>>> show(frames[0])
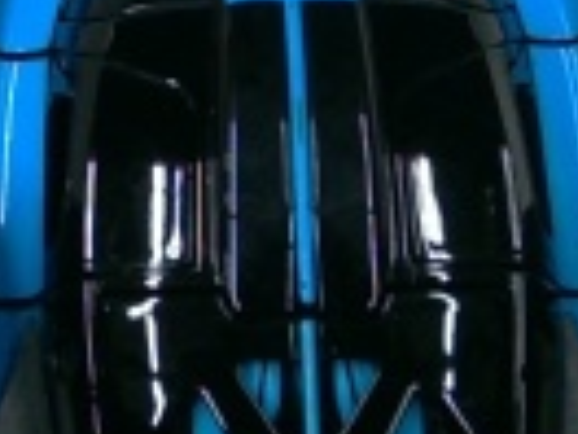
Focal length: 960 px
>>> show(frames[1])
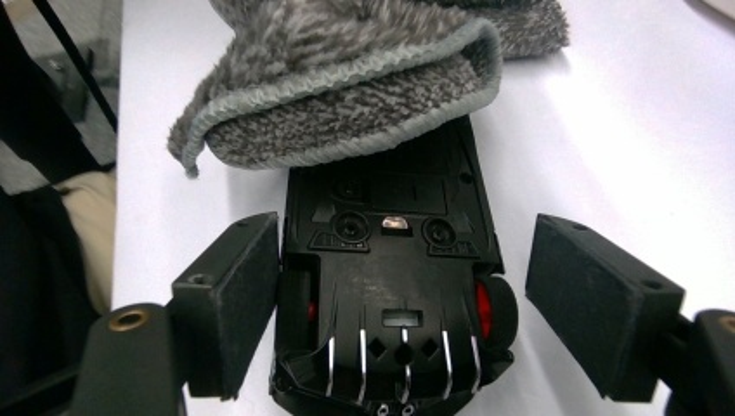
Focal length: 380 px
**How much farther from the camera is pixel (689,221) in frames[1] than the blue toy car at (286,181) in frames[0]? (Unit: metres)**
0.077

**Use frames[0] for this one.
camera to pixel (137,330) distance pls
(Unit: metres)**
0.069

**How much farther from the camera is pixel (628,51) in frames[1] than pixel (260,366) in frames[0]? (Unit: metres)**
0.122

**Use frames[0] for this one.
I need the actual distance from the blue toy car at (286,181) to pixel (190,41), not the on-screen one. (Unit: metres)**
0.014

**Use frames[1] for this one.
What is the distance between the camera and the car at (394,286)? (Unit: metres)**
0.089

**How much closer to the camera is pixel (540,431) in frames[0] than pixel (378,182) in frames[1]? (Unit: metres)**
0.033

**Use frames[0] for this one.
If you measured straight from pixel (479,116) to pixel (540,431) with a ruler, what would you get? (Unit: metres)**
0.024

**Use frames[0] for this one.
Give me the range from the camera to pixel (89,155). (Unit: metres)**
0.073

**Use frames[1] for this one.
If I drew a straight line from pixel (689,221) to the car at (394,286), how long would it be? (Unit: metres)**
0.135

